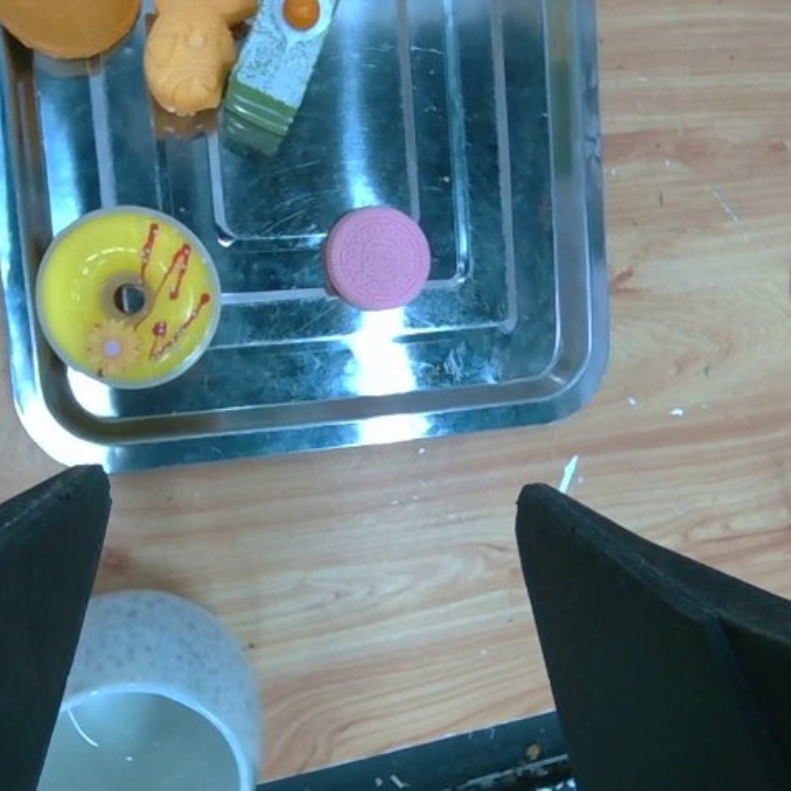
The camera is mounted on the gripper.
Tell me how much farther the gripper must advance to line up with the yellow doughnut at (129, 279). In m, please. Around 0.122 meters to go.
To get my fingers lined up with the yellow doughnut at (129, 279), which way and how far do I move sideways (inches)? From here, 2.8 inches to the left.
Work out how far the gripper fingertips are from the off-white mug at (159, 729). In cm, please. approx 19.7 centimeters
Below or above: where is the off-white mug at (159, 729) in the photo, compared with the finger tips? In the photo, the off-white mug at (159, 729) is below the finger tips.
